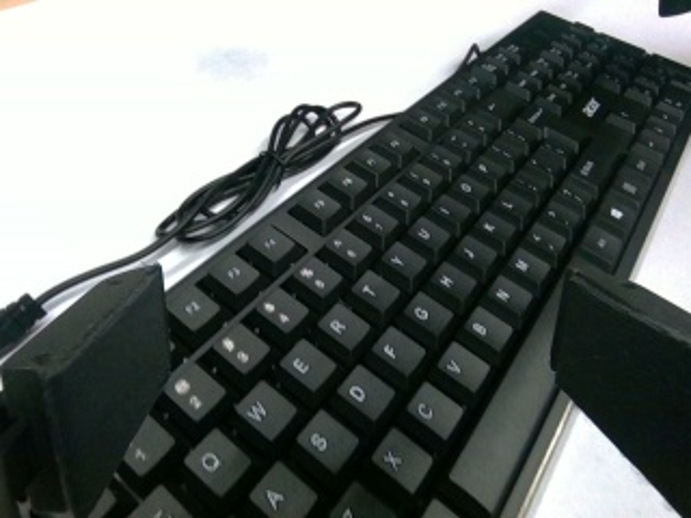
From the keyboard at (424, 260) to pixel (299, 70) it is 18.1 centimetres.
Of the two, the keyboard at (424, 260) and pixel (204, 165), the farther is pixel (204, 165).
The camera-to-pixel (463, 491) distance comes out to 13.1 centimetres.
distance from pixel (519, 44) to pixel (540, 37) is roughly 2.3 centimetres
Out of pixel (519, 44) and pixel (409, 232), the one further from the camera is pixel (519, 44).
